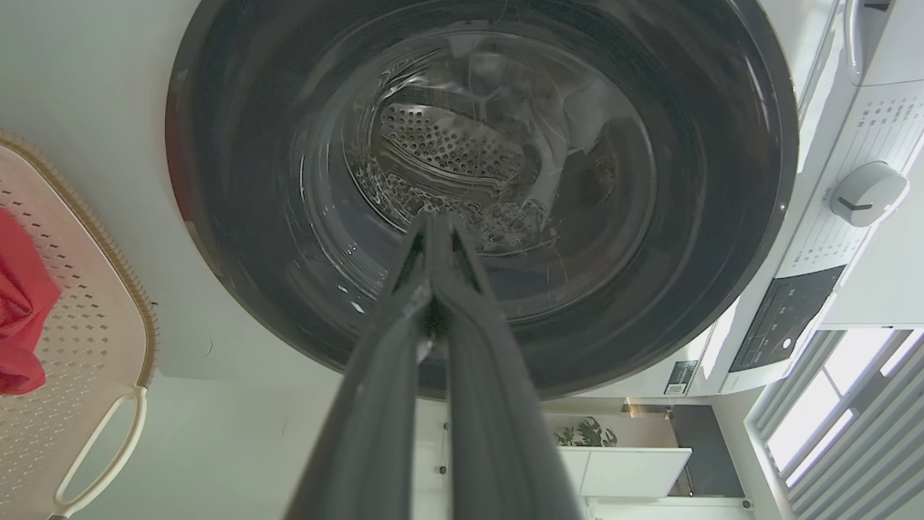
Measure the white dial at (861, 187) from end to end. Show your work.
Real size: about 4.2 cm
Edges: (848, 174), (886, 211)
Apparent size = sqrt((886 - 848)^2 + (211 - 174)^2) = 53 px
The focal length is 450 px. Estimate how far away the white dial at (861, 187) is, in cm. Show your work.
Depth = focal length * real size / apparent size = 450 * 4.2 / 53 = 35.7 cm
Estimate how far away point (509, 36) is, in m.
0.294
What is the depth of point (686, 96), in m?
0.280
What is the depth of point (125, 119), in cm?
36.1
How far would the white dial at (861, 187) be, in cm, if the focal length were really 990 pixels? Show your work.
Depth = focal length * real size / apparent size = 990 * 4.2 / 53 = 78.5 cm
